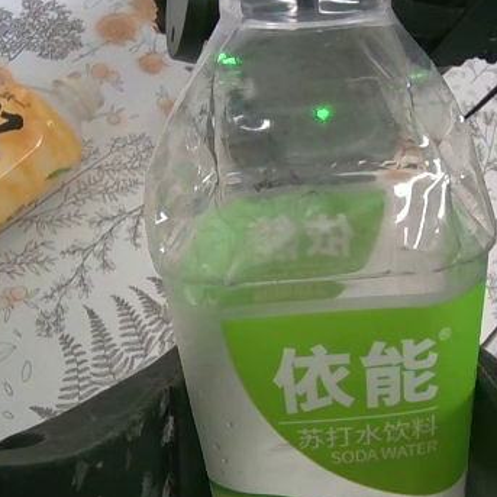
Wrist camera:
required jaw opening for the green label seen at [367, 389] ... 1.4 in.
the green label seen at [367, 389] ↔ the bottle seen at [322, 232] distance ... 1.0 in.
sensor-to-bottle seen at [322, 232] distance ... 3.3 in.
